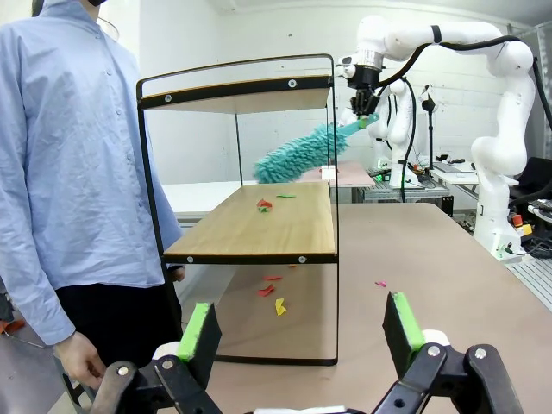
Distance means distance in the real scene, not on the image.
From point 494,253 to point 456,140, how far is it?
118.43 inches

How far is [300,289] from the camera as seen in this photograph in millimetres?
567

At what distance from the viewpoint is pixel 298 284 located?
586mm

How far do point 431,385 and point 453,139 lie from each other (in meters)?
3.89

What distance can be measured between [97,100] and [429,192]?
1.88 meters

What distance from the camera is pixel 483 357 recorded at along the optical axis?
8.2cm

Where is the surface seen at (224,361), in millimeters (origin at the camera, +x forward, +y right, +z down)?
(385, -78, 186)

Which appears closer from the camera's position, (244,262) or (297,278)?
(244,262)

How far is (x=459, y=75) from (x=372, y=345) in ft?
12.53

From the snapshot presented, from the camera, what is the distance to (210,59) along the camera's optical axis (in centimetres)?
289.2

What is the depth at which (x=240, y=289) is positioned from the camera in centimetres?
57.8

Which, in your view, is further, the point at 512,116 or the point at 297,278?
the point at 512,116

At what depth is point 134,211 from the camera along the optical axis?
20.02 inches

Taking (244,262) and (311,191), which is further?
(311,191)

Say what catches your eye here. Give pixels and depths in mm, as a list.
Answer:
- shelf [251,228]: 410 mm

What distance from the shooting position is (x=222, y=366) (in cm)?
37.8

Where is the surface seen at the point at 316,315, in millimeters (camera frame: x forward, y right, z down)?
(483, 54, 148)

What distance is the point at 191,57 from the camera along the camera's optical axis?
2.42 m
